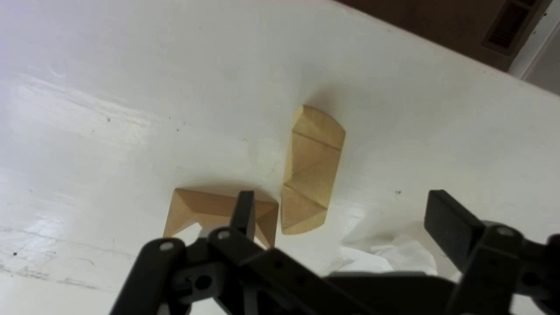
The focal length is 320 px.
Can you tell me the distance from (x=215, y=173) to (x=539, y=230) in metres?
0.22

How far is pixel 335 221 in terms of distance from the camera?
206 millimetres

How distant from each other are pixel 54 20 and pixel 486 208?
0.860ft

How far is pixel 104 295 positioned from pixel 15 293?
59 millimetres

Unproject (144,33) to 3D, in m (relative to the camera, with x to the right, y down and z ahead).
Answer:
(-0.065, -0.060, 0.152)

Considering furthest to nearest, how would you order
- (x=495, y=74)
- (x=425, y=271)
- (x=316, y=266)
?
(x=316, y=266), (x=425, y=271), (x=495, y=74)

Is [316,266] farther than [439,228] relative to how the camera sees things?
Yes

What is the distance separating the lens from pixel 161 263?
9.8cm

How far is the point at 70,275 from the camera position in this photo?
0.709 ft

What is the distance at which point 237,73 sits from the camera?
0.532 ft

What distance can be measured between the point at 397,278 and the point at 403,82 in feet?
0.36

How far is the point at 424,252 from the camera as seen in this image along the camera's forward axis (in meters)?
0.20

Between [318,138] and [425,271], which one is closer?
[318,138]

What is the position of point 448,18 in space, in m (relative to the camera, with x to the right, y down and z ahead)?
(0.612, -0.517, 1.180)

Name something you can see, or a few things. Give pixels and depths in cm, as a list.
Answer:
- pale tan wooden block (313, 170): 16.3 cm
- browner faceted block (203, 208): 17.9 cm

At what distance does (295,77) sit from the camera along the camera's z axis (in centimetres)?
16.4

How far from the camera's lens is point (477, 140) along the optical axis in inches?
7.27

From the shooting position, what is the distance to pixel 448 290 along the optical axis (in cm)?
8.9
